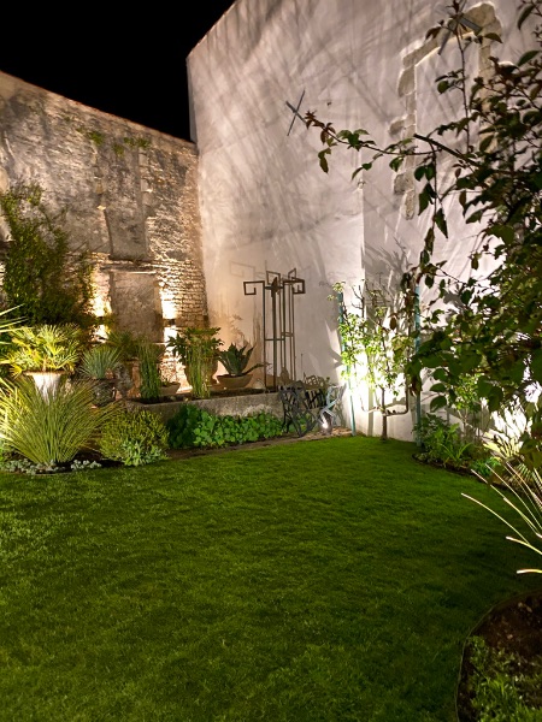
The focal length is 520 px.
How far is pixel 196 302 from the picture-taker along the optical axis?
11.2 metres

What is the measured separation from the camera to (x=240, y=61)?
9258mm

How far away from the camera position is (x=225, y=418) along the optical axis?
6.35m

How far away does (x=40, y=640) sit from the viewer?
7.32 ft

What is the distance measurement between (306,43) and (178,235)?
4.63 m

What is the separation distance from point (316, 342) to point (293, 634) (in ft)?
18.5

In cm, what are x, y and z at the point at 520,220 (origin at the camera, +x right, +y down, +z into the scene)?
(66, -37, 138)

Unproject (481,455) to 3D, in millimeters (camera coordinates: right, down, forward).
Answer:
(1943, 874, 4820)

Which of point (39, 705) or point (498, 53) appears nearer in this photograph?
point (39, 705)

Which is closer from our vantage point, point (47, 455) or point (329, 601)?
point (329, 601)

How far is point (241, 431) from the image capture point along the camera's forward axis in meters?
6.25

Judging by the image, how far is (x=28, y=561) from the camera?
301cm

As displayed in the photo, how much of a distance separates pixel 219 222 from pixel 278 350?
11.1ft

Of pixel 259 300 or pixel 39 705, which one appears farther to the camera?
pixel 259 300

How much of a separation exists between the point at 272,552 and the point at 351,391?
3709 mm

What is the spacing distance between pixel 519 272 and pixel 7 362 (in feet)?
21.2

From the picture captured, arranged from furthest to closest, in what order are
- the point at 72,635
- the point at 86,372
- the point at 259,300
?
the point at 259,300
the point at 86,372
the point at 72,635

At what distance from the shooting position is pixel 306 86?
768 cm

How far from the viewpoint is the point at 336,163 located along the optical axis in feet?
23.4

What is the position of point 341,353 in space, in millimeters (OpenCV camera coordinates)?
(910, -101, 6738)

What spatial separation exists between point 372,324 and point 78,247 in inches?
232

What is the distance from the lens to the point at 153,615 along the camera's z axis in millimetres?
2418

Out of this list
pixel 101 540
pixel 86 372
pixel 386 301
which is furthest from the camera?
pixel 86 372
